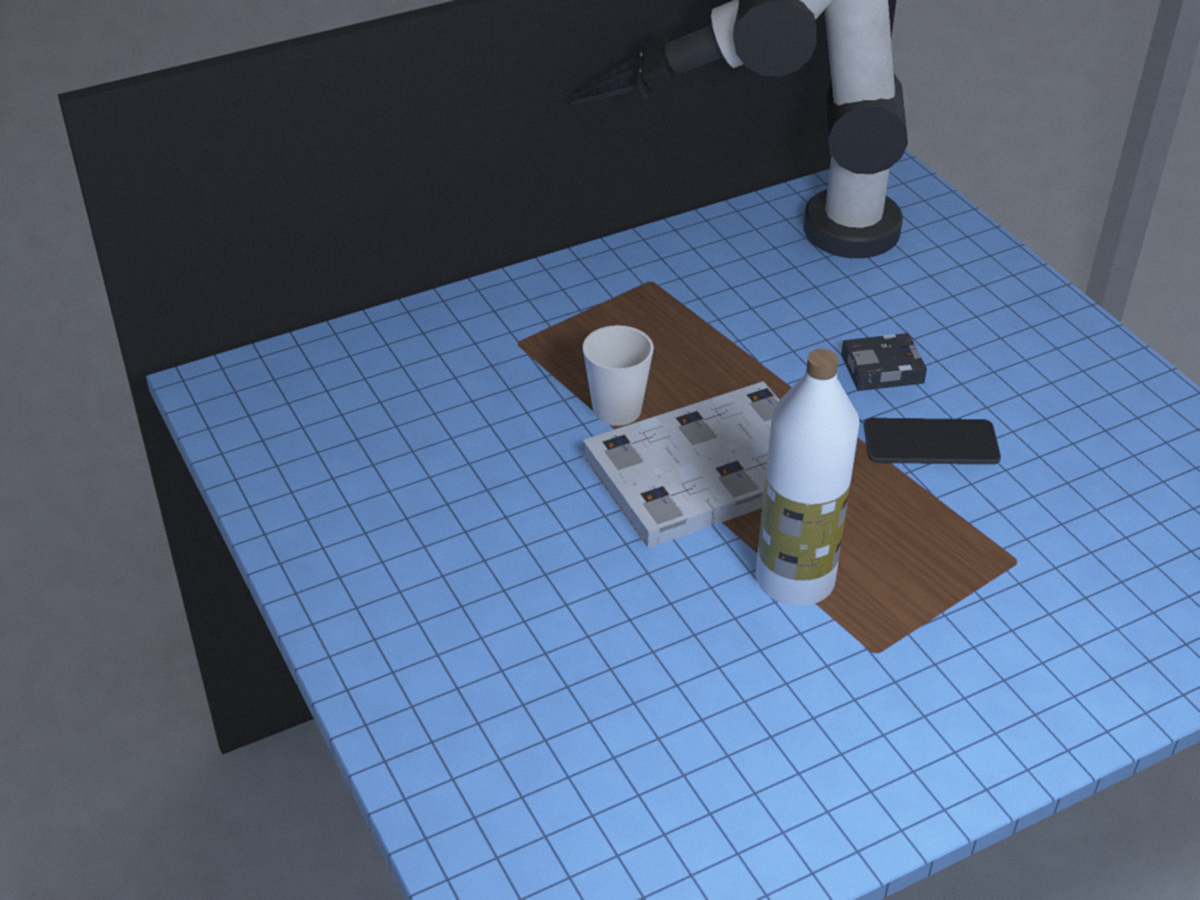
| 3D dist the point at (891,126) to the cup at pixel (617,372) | 0.52 m |
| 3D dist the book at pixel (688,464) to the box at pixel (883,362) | 0.31 m |
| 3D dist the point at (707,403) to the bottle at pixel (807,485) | 0.35 m |
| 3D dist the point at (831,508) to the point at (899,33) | 3.12 m |
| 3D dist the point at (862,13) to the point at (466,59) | 0.50 m |
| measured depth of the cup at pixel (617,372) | 1.92 m |
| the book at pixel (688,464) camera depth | 1.90 m |
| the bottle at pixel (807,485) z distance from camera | 1.65 m |
